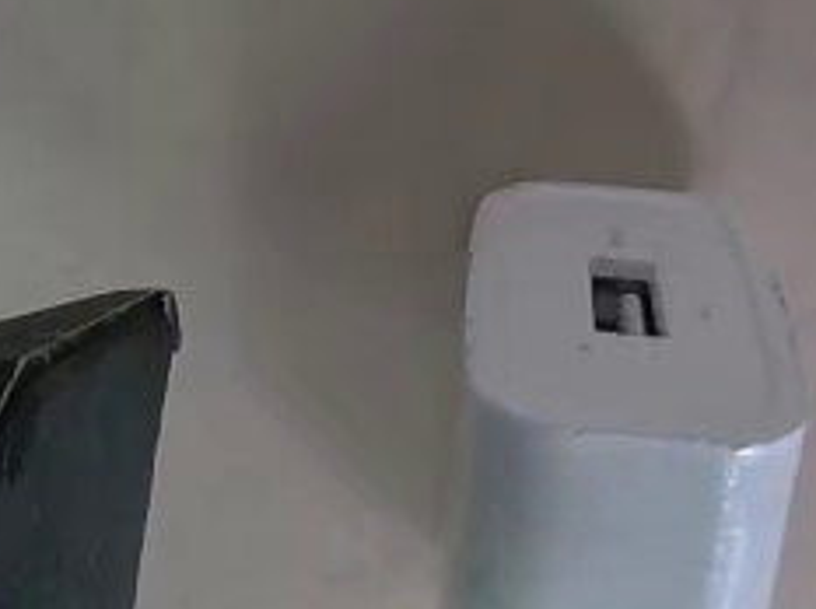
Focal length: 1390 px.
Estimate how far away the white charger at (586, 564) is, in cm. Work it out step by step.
Real size ≈ 2.2 cm
Edges: (454, 554), (775, 580)
Apparent size = √((775 - 454)² + (580 - 554)²) = 322 px
Distance = focal length · real size / apparent size = 1390 · 2.2 / 322 = 9.5 cm
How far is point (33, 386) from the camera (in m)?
0.08
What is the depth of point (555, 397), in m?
0.09
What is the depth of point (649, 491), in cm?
8.8
